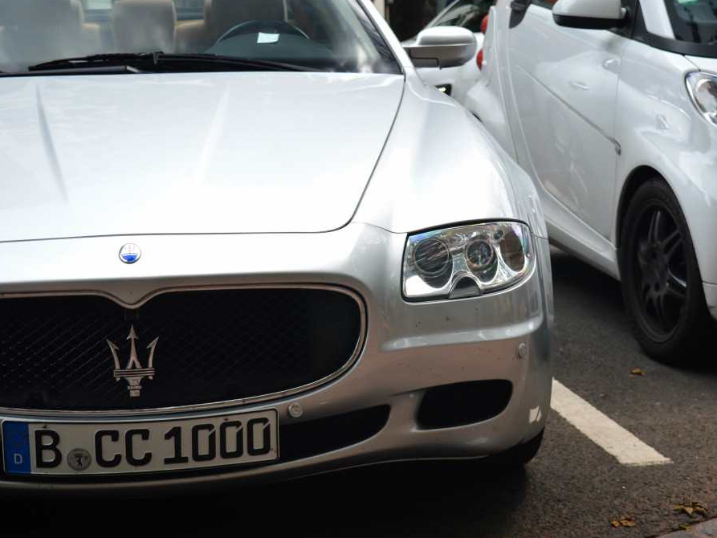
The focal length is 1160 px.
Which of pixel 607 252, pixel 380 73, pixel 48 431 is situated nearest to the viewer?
pixel 48 431

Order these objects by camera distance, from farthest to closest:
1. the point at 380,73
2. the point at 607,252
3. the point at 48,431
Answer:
the point at 607,252 → the point at 380,73 → the point at 48,431

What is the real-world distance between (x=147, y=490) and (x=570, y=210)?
2960 mm

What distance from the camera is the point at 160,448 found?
2510 millimetres

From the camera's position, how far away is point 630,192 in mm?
4531

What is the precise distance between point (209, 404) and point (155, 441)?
0.14 metres

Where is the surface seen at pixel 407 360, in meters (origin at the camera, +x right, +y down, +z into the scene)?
(0.11, 0.20, 2.58)

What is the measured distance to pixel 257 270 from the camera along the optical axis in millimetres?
2487

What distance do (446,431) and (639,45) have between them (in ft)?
7.63

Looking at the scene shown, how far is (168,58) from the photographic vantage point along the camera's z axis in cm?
371

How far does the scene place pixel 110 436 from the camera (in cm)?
250

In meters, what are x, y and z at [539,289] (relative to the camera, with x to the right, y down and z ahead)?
(0.44, 0.05, 2.80)

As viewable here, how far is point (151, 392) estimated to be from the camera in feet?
8.28

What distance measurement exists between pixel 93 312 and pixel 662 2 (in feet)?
9.15

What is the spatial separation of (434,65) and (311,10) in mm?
530

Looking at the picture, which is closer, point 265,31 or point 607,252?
point 265,31

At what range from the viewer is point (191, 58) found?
12.2ft

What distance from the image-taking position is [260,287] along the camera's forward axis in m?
2.51

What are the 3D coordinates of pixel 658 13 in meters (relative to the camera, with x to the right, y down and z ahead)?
(1.15, -0.98, 4.38)

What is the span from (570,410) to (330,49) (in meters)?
1.46

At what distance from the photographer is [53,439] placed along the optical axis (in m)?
2.50

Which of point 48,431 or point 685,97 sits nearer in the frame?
point 48,431

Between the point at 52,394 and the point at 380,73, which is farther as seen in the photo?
the point at 380,73
